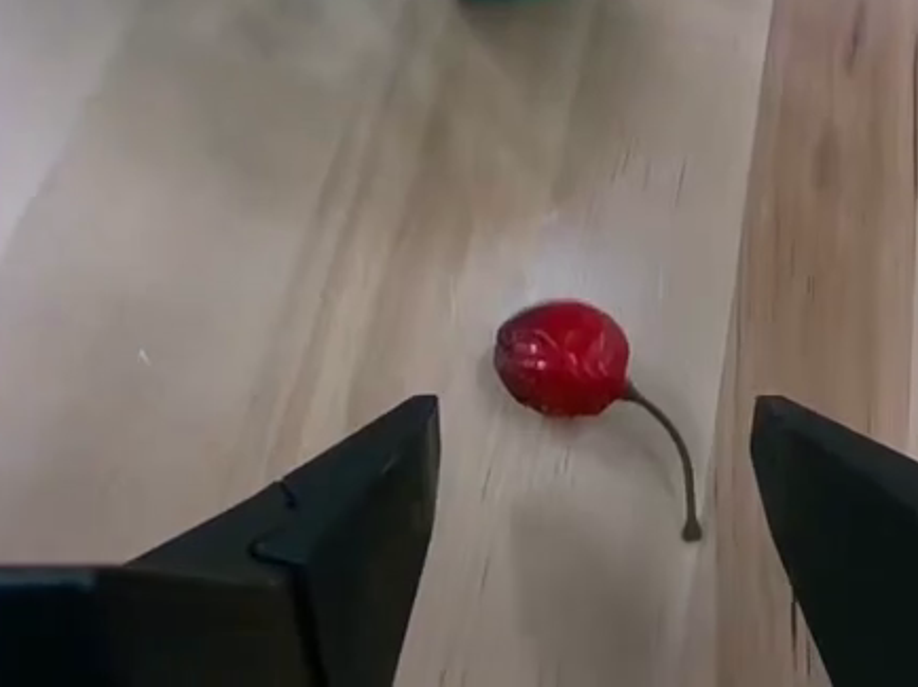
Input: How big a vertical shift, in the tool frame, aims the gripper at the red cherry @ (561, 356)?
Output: 0.8 cm up
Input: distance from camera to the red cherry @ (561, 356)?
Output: approximately 11.8 cm
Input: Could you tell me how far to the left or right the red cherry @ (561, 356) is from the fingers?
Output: 0.8 cm to the left
